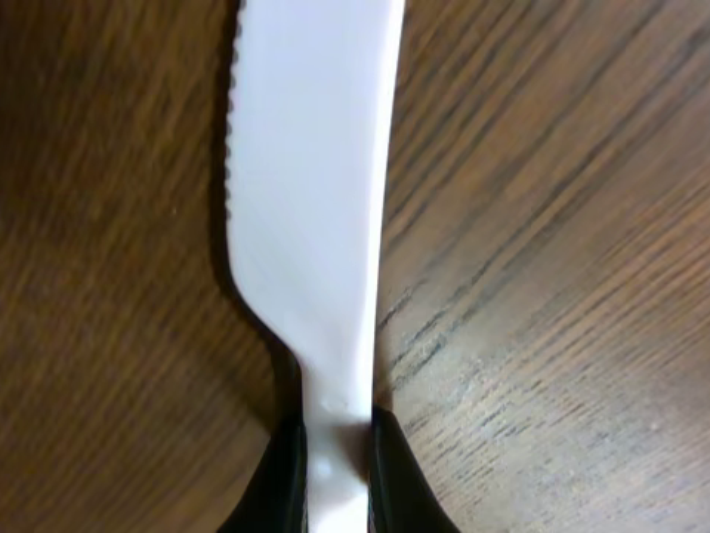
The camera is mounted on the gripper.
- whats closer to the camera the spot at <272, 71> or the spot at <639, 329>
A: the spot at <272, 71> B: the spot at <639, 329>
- A: the spot at <272, 71>
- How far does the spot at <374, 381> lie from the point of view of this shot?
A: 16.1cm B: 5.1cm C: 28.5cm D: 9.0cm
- D: 9.0cm
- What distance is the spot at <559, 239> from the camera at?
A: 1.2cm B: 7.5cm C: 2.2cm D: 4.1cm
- B: 7.5cm
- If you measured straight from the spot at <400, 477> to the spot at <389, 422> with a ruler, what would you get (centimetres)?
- 1.9cm
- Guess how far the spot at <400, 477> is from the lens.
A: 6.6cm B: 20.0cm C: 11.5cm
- A: 6.6cm
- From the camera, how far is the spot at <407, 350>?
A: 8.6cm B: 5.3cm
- A: 8.6cm
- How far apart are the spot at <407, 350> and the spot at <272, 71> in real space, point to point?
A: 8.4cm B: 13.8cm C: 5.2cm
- C: 5.2cm
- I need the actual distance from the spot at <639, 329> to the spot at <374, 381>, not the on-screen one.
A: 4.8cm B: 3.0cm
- A: 4.8cm
